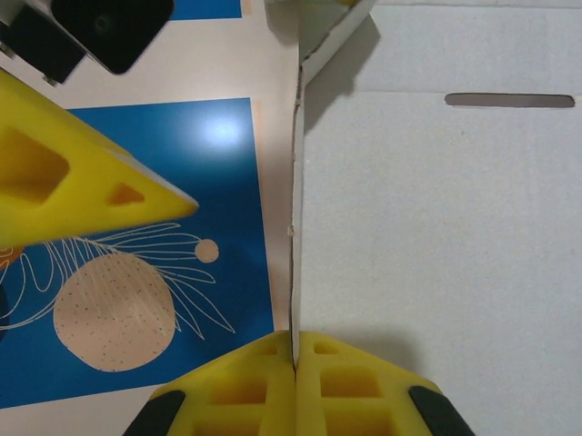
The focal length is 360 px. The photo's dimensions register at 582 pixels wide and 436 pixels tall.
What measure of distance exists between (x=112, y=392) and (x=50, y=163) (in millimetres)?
571

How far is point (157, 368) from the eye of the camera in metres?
0.528

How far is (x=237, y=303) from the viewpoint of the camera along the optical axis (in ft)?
1.781

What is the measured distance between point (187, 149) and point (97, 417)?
1.365 feet

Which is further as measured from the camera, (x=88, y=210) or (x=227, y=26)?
(x=227, y=26)

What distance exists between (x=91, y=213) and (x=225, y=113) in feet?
1.677

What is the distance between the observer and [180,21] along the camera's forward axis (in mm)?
540

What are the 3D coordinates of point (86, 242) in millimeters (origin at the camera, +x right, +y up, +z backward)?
(-300, -37, -521)

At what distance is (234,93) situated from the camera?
0.547 meters

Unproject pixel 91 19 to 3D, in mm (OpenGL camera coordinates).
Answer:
(-74, 73, -130)

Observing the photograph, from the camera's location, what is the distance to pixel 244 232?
545 millimetres

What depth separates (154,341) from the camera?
20.82 inches

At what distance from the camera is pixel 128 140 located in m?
0.529

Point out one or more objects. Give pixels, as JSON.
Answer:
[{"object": "paper box", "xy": [436, 236]}]

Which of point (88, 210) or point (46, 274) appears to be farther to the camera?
point (46, 274)

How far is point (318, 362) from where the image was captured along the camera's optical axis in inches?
2.89

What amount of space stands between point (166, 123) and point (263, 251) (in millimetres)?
242
